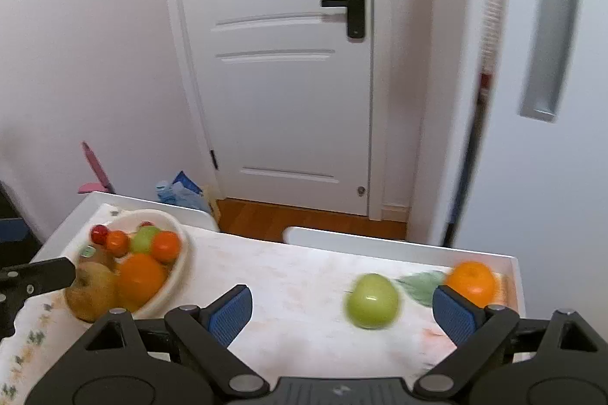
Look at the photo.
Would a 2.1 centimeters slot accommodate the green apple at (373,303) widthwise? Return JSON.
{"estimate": false}
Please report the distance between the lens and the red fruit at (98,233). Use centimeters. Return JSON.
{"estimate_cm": 35.7}
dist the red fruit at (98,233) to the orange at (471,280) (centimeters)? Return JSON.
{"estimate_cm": 47.2}
